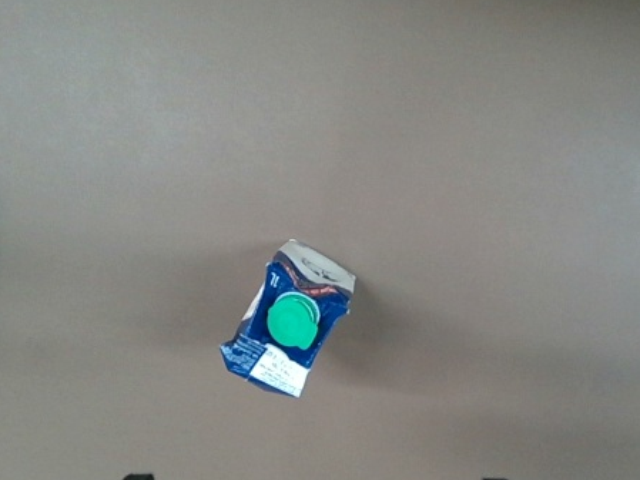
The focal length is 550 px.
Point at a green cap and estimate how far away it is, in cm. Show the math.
Position in the image: (294, 314)
Edges: (289, 347), (295, 293)
Apparent size = √((295 - 289)² + (347 - 293)²) = 54 px
True size ≈ 3.4 cm
Distance = focal length × true size / apparent size = 550 × 3.4 / 54 = 34.6 cm
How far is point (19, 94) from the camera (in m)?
0.522
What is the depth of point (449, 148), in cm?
52.5
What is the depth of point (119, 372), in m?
0.562
